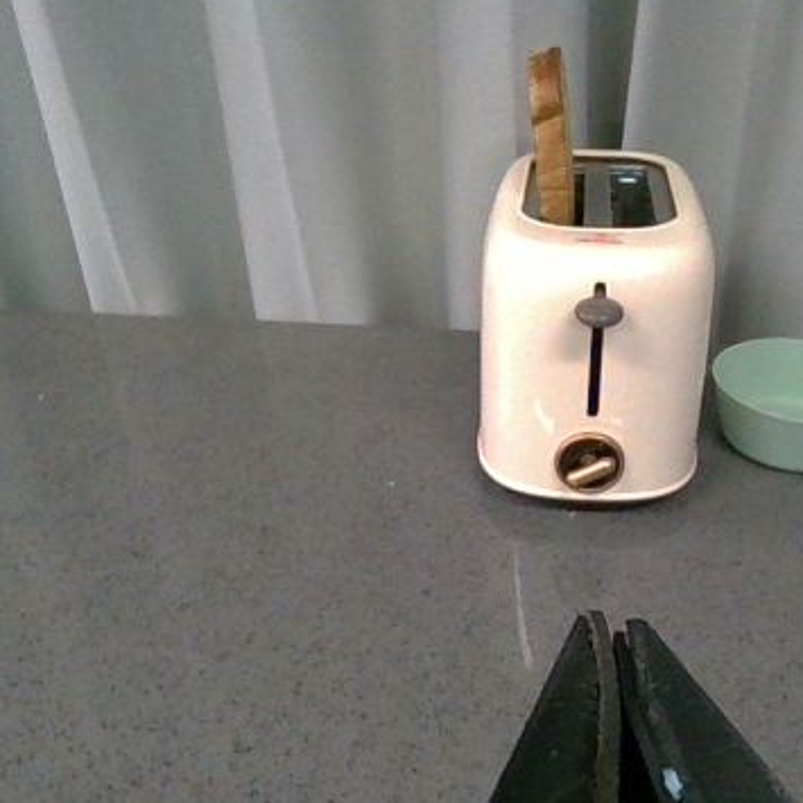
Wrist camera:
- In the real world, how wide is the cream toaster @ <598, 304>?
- around 12.2 cm
